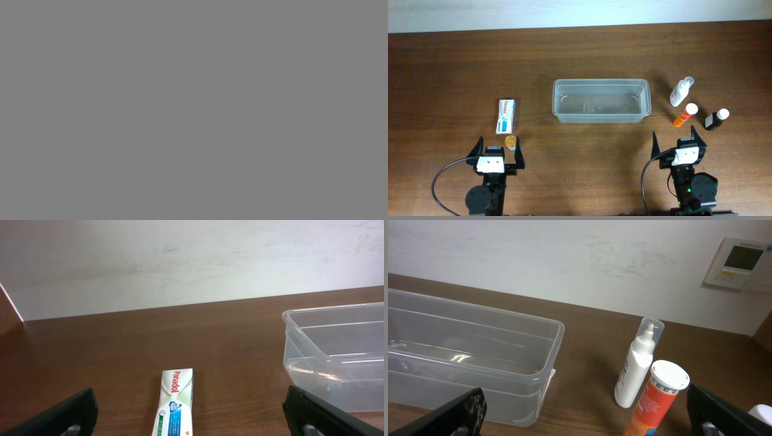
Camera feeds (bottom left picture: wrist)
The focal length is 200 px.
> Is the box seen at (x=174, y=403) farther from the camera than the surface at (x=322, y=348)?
no
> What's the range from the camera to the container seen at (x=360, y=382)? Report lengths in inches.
about 8.8 in
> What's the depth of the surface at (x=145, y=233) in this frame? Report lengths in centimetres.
about 52.2 cm
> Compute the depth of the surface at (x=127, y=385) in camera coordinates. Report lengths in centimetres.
about 34.4 cm
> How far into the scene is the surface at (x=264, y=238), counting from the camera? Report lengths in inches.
about 21.2 in
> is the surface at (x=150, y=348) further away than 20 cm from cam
yes
